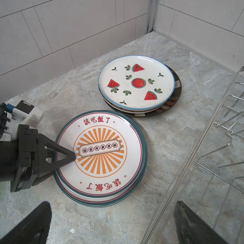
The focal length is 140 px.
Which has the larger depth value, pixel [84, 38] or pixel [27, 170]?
Pixel [84, 38]
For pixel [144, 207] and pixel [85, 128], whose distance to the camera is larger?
Pixel [85, 128]
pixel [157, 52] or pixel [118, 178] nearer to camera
Pixel [118, 178]
